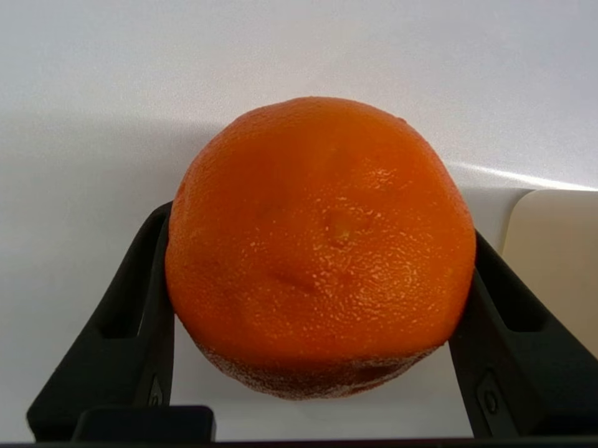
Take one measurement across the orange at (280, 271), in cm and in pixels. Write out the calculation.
True span ≈ 6.1 cm
Opposite edges: (188, 332), (442, 165)
Span in pixels = sqrt((442 - 188)^2 + (332 - 165)^2) = 304 px
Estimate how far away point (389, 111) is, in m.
0.14
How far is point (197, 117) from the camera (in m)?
0.14
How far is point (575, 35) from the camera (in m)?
0.15
